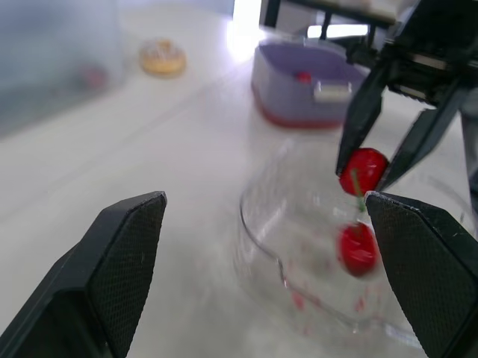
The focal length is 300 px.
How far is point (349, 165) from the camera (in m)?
0.166
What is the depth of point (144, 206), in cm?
8.1
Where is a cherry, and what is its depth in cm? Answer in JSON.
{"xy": [369, 164], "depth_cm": 15.1}
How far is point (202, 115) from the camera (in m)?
0.431
